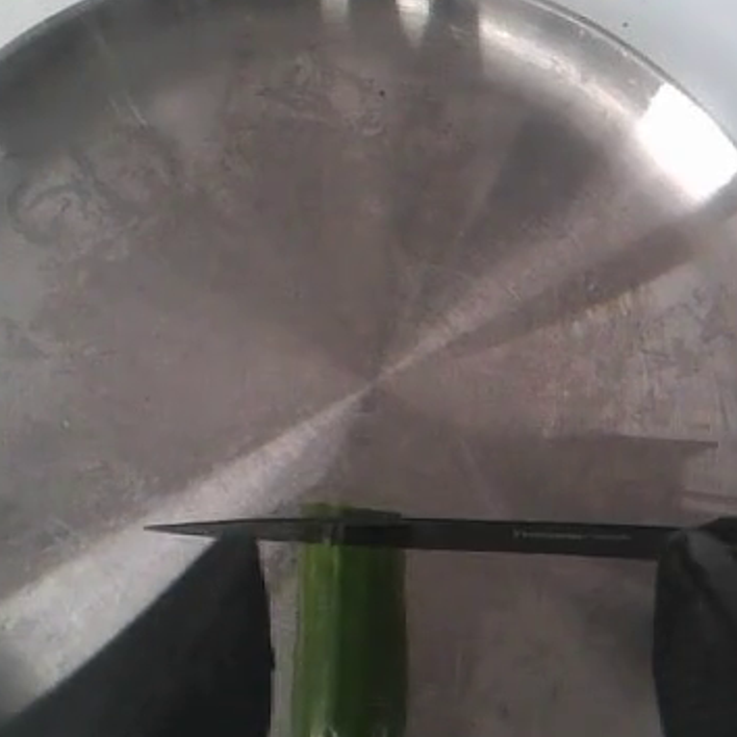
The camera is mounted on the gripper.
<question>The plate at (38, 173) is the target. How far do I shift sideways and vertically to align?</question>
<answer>11.3 centimetres to the left; 1.5 centimetres up</answer>
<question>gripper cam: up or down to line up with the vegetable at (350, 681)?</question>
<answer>Down</answer>
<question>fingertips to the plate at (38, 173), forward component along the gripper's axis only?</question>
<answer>Around 17.7 centimetres</answer>
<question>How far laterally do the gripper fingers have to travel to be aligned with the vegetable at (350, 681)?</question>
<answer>2.3 centimetres to the left</answer>
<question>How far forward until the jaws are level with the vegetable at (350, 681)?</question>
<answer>Around 8.3 centimetres</answer>
